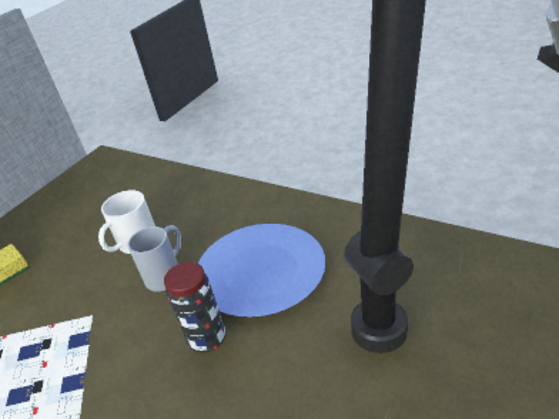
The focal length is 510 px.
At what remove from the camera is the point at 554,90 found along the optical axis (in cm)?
253.8

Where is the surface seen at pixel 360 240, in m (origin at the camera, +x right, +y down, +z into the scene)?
(0.102, 0.040, 0.646)

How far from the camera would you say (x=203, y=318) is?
2.306 ft

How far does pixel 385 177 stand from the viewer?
1.810 feet

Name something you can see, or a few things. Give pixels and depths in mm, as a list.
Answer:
- jar [194, 307]: 685 mm
- mug [156, 258]: 829 mm

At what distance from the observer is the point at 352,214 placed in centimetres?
96.3

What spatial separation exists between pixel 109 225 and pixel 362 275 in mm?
508

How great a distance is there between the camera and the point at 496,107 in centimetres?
249.3

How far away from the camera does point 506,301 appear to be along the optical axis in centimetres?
75.3

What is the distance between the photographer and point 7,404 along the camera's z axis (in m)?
0.72

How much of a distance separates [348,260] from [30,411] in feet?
1.69

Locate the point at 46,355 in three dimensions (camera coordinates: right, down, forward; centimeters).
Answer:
(-37.9, 23.8, 78.9)

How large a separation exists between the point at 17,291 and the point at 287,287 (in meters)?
0.52

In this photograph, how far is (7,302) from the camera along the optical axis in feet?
2.96
